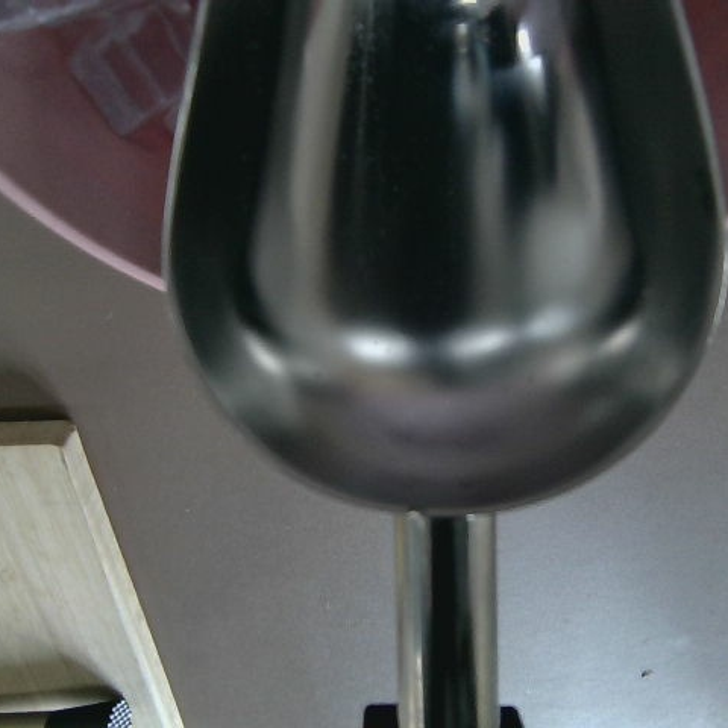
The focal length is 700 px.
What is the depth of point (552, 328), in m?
0.103
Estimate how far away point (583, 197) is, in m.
0.100
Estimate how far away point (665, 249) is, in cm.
10.7
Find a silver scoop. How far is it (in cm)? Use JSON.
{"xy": [448, 251], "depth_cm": 9.8}
